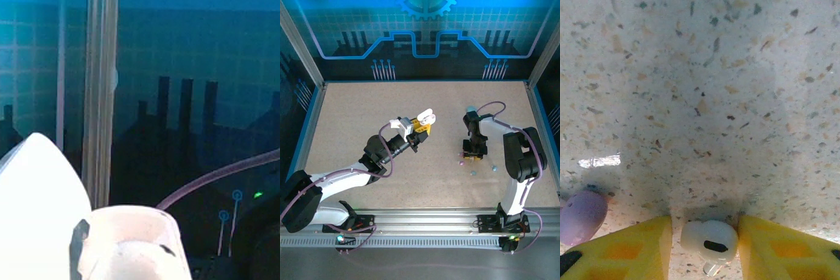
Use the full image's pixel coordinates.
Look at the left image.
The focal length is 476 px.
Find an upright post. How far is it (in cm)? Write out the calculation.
Position in the image: (105, 20)
Endpoints: (87, 39), (117, 40)
Size in the image = √((117 − 87)² + (40 − 39)²) = 30 px
Physical size ≈ 5.2 cm
Distance from the camera = focal length × physical size ÷ size in the image = 476 × 5.2 ÷ 30 = 82.5 cm
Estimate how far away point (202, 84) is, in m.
0.74
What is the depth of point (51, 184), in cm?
8.5
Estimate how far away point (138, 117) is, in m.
0.82
